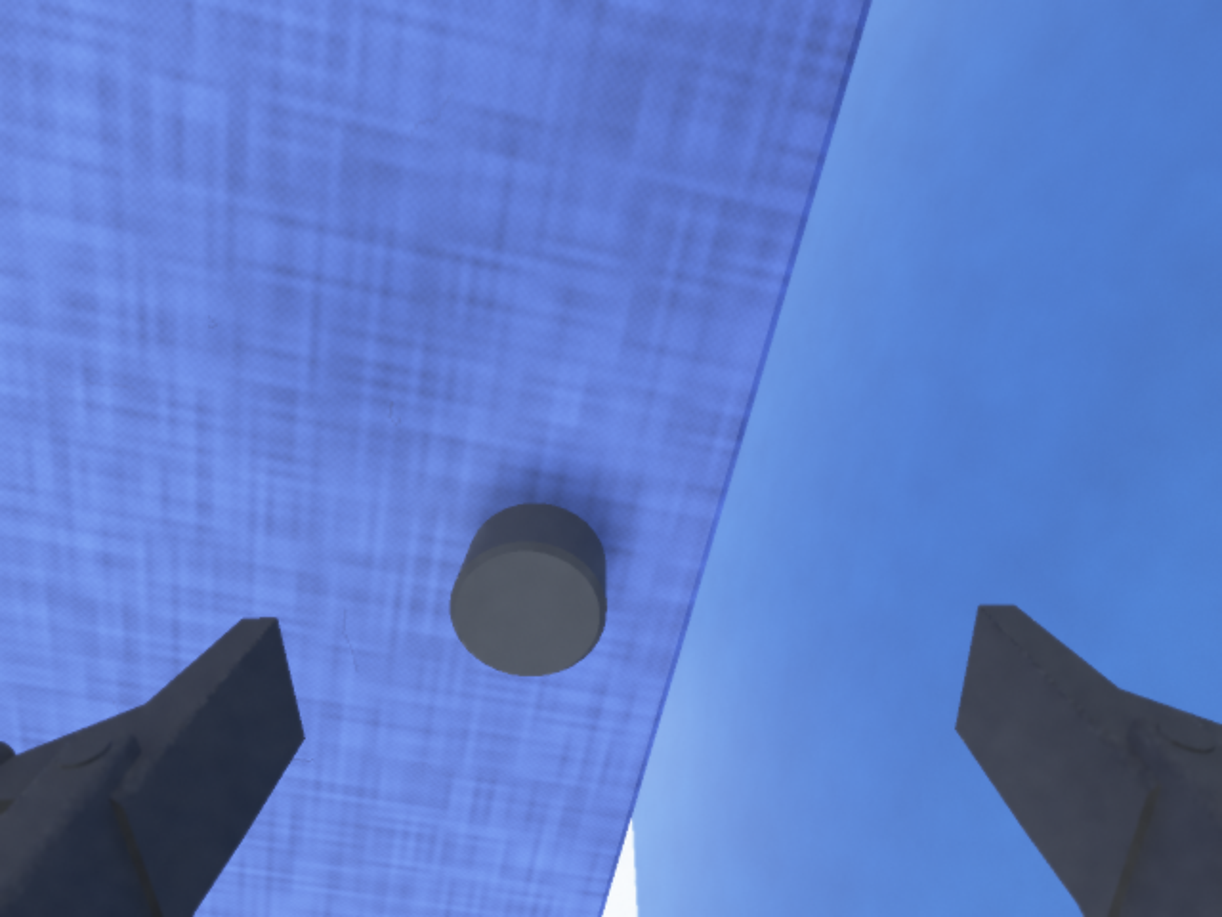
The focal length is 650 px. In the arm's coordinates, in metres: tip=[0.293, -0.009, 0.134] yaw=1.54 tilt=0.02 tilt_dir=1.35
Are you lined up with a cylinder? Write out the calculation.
Cylinder: pixel (531, 591)
Going straight down, the gripper lands at: (618, 530)
Gap right in the picture ≈ -0.017 m
Gap up in the picture ≈ -0.003 m
Picture right, in the arm's axes = (cos(yaw), sin(yaw)) = (cos(1.54), sin(1.54)) = (0.031, 1.000)
Picture up, in the arm's axes = (-sin(yaw), cos(yaw)) = (-1.000, 0.031)
Move = gap right × picture right + gap up × picture up = -0.017 × (0.031, 1.000) + (-0.003) × (-1.000, 0.031) = (0.002, -0.017) m
New position = tip + move = (0.293, -0.009) + (0.002, -0.017) = (0.295, -0.026) m
Length of the move = √(0.002² + (-0.017)²) = 0.017 m
Lined up (within 0.02 m)? 0.017 < 0.02, so yes
